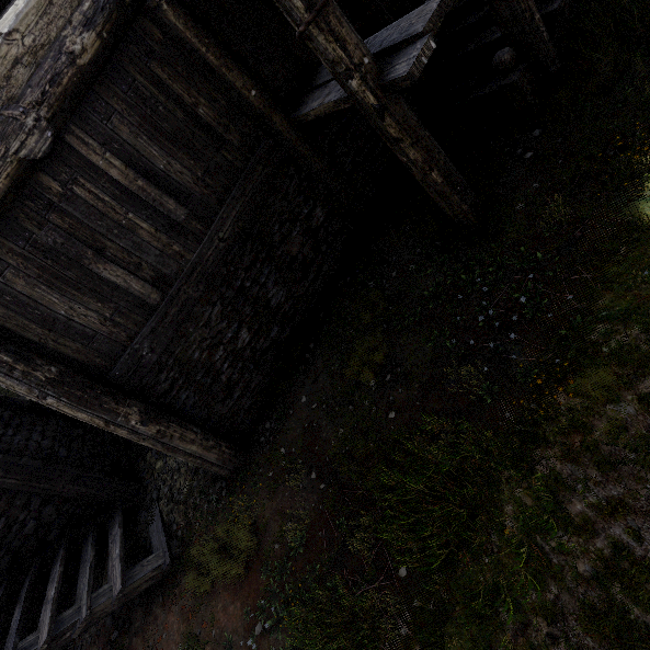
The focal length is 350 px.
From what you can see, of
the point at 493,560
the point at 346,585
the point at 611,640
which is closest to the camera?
the point at 611,640

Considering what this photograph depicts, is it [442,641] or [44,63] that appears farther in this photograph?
[44,63]

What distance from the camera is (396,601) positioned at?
3519 millimetres

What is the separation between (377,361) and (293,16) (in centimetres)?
399

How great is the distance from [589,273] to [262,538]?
17.9 ft

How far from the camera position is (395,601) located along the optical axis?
3.51 metres

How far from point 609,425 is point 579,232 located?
214cm

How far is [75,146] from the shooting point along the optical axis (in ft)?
14.5

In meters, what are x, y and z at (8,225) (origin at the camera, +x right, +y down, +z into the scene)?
(-3.87, -1.23, 4.35)

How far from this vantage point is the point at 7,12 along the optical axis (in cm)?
424

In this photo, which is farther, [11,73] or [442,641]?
[11,73]

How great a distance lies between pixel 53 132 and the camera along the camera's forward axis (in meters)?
4.23

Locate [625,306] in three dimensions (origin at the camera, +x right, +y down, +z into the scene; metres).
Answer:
(2.69, -0.17, 3.09)

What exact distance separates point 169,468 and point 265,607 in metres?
4.05

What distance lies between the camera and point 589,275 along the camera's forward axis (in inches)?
137

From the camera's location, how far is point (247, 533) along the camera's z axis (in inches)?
210

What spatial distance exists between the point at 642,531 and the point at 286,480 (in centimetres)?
425

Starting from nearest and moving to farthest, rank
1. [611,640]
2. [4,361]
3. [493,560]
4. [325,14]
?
[611,640], [493,560], [325,14], [4,361]

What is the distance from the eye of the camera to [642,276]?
10.1 ft

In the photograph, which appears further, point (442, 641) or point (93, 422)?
point (93, 422)

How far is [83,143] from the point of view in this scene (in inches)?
175

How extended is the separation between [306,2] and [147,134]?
2742 millimetres

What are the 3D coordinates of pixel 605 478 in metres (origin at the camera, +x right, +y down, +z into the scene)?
(2.15, 1.17, 2.66)
